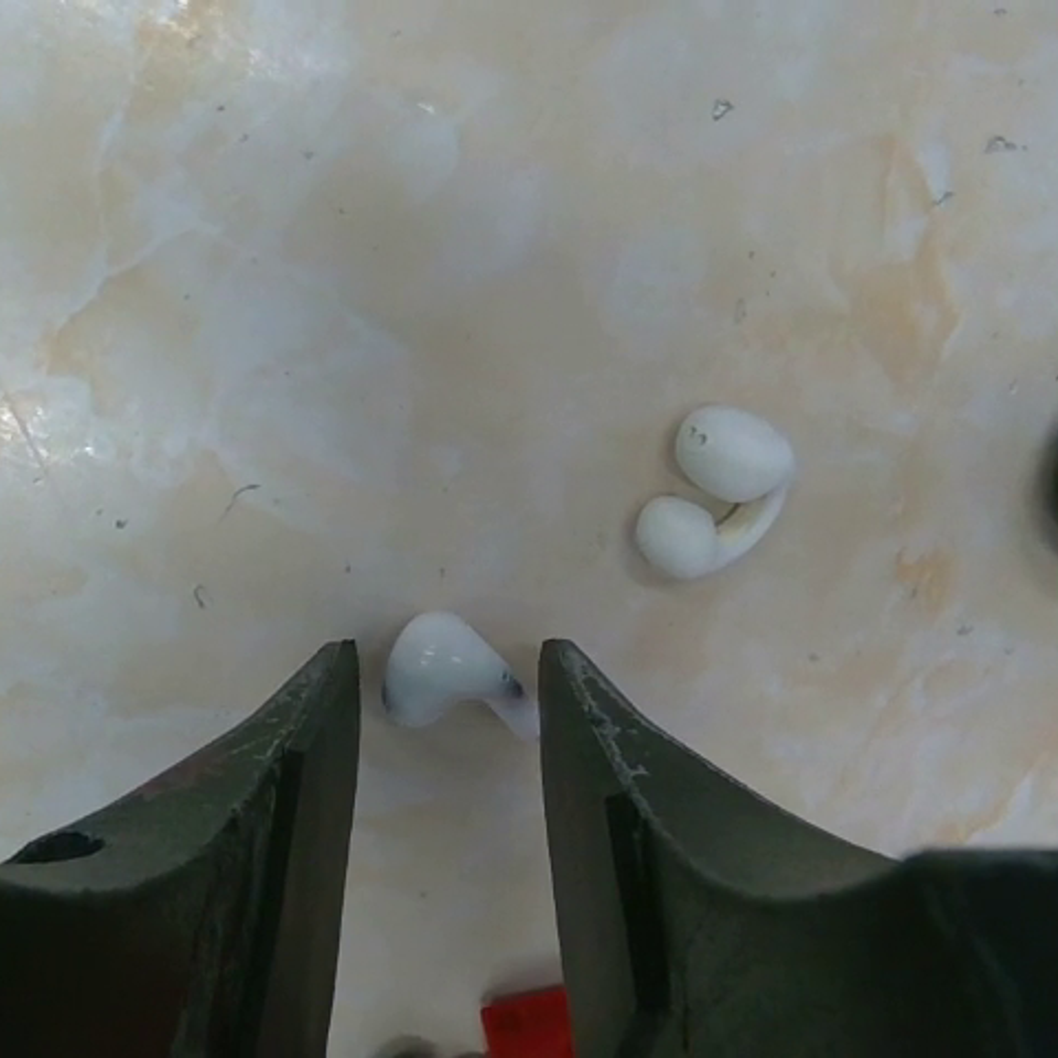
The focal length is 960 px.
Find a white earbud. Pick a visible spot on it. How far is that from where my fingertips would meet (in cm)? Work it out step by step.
Where the fingertips would meet: pixel (449, 667), depth ≈ 14.9 cm
White earbud: pixel (444, 671), depth ≈ 15.3 cm
Ahead = object depth - fingertip depth = 15.3 - 14.9 = 0.4 cm
Right of the fingertips ≈ -0.1 cm
Down from the fingertips ≈ 0.1 cm
Total distance = √(ahead² + right² + down²) = √(0.4² + (-0.1)² + 0.1²) = 0.4 cm
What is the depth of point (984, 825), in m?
0.194
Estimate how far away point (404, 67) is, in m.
0.124
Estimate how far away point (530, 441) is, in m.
0.145
